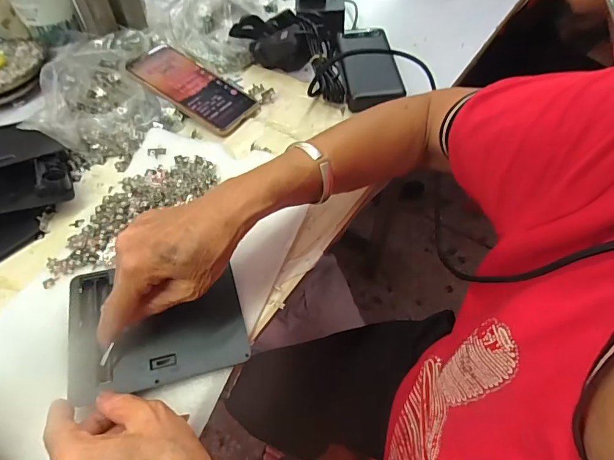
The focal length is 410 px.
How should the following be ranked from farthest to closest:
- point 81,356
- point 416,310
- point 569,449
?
point 416,310
point 81,356
point 569,449

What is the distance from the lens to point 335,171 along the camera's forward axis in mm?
342

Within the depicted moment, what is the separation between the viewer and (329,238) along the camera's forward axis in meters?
0.41

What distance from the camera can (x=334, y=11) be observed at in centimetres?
58.6

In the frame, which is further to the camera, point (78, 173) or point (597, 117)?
point (78, 173)

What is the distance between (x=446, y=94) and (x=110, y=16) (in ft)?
1.45

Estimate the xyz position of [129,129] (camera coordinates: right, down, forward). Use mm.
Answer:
(-208, -117, 478)

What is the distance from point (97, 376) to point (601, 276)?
1.125 feet

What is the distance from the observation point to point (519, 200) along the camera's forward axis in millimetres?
297

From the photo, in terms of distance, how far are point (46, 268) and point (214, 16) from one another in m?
0.47

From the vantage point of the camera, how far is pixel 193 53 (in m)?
0.56

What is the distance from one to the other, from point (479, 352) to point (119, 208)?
1.168 feet

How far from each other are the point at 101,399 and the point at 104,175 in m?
0.26

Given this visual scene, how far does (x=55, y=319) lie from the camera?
1.091 ft

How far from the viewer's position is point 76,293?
34.2 centimetres

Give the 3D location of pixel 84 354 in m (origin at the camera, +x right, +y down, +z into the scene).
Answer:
(-0.172, 0.096, 0.315)

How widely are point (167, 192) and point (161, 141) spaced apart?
0.07 m

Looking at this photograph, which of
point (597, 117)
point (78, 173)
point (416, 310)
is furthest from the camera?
point (416, 310)

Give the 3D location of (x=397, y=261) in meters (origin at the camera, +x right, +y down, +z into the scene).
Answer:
(0.272, 0.094, 1.220)

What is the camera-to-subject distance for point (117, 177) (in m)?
0.45

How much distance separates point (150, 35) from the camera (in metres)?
0.53

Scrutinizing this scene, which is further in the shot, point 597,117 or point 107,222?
point 107,222
